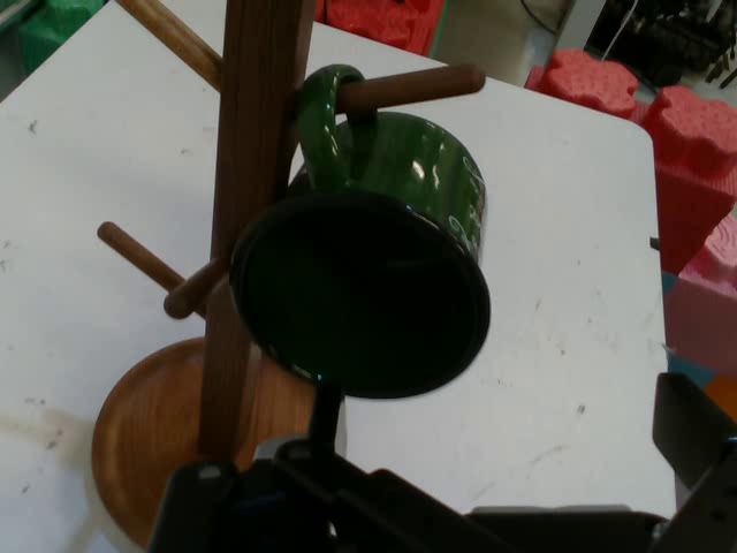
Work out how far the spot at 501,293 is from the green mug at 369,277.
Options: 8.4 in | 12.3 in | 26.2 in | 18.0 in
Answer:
12.3 in
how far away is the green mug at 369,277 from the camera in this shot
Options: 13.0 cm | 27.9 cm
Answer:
27.9 cm
